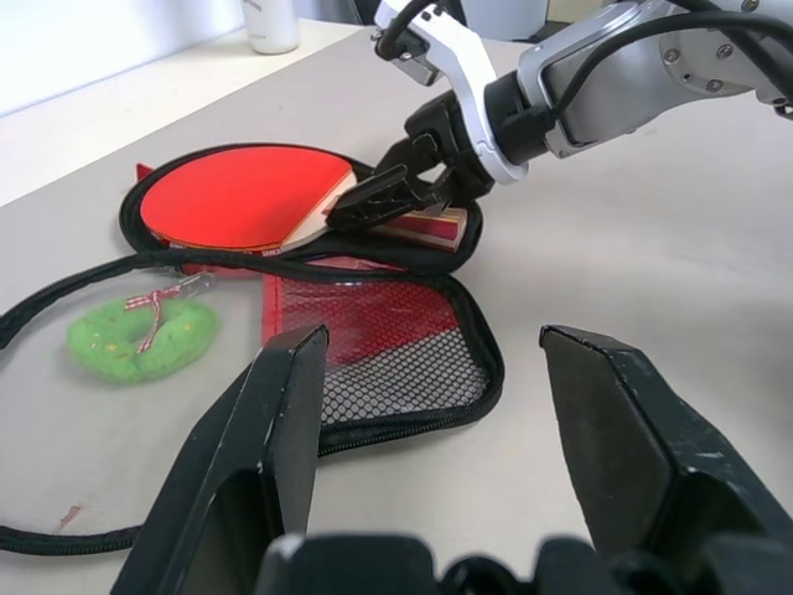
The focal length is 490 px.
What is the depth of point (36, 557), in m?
0.19
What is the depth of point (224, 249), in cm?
33.0
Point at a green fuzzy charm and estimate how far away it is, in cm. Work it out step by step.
Pixel: (105, 337)
Edge pixels: (68, 344), (213, 338)
Apparent size = √((213 - 68)² + (344 - 338)²) = 145 px
True size ≈ 7.9 cm
Distance from the camera = focal length · true size / apparent size = 490 · 7.9 / 145 = 26.7 cm
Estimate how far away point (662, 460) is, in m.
0.06
